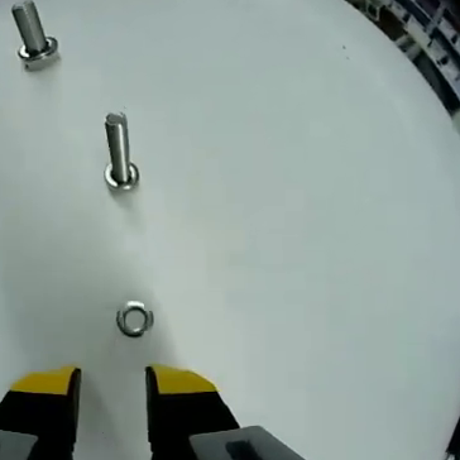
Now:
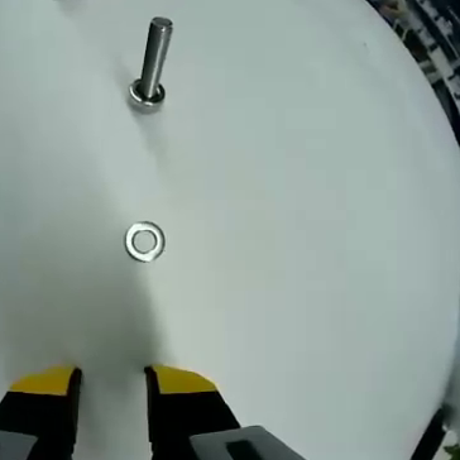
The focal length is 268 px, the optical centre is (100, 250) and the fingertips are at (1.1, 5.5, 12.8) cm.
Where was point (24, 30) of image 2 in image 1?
[3, 113]
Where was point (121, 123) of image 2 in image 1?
[100, 207]
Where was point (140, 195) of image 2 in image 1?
[127, 271]
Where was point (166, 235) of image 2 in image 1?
[154, 309]
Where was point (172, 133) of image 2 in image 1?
[150, 207]
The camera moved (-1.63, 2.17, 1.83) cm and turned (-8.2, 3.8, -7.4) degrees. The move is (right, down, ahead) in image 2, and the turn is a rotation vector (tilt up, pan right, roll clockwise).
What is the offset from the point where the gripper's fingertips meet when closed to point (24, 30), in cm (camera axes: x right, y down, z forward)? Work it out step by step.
In image 1: (3, 113)
Lens distortion: too large to triangulate
Depth by eye ≈ 14.7 cm
Right of the camera ≈ -5.8 cm
Down from the camera ≈ -16.8 cm
Offset = (right, down, depth) - fingertips = (-5.8, -16.8, 14.7) - (1.1, 5.5, 12.8) = (-6.9, -22.3, 1.9) cm
Is that point where the fingertips would close? no
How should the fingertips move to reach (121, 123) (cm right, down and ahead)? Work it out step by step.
In image 1: (100, 207)
Lens distortion: too large to triangulate
Depth by eye ≈ 13.7 cm
Right of the camera ≈ 1.2 cm
Down from the camera ≈ -7.1 cm
Offset = (right, down, depth) - fingertips = (1.2, -7.1, 13.7) - (1.1, 5.5, 12.8) = (0.1, -12.6, 0.9) cm
Is that point where the fingertips would close? no
